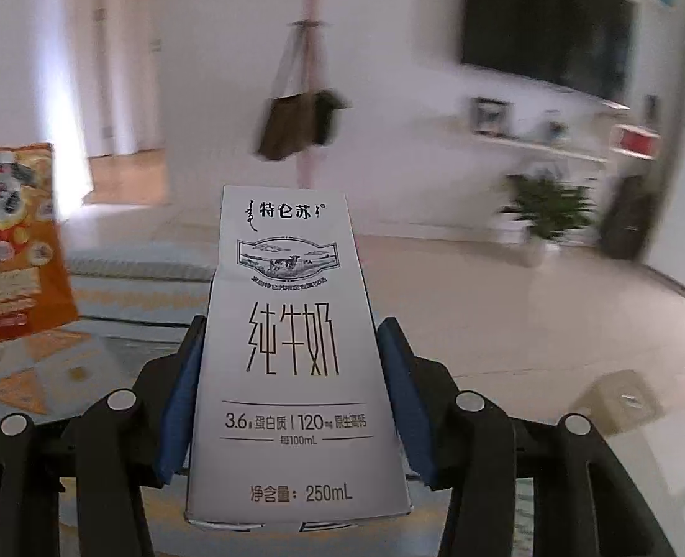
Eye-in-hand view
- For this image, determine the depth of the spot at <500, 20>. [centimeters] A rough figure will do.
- 128 centimeters
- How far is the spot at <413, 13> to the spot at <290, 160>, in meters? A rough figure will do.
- 0.87 meters
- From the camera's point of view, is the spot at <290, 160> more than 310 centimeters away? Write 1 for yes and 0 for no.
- 0
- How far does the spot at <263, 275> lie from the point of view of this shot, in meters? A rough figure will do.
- 0.13 meters
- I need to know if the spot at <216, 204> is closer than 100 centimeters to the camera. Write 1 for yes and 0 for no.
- 0
